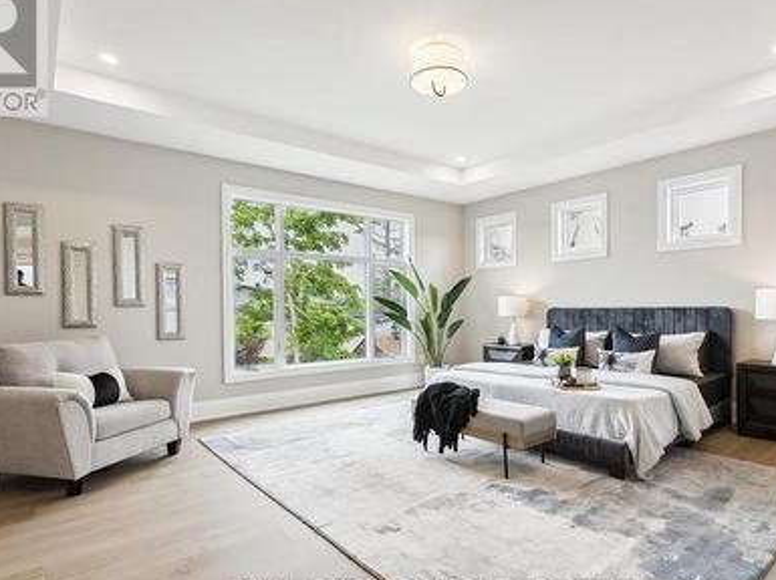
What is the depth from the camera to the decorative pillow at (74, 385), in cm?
337.3
